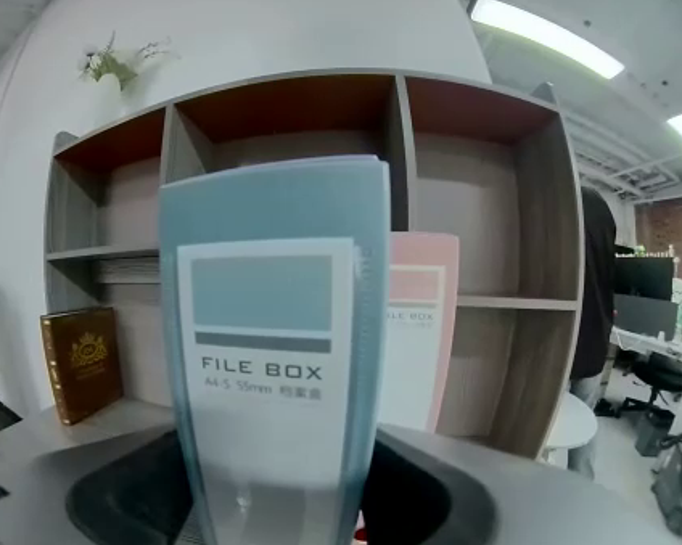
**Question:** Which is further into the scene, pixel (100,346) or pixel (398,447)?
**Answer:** pixel (100,346)

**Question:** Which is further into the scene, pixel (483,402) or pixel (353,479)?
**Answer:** pixel (483,402)

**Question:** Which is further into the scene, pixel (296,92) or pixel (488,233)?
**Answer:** pixel (488,233)

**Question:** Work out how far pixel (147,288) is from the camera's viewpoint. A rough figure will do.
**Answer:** 15 inches

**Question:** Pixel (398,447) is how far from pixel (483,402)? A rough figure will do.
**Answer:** 18 inches

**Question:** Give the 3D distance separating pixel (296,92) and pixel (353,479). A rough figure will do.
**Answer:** 15 inches

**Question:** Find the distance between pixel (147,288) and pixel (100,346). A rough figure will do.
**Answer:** 6 inches

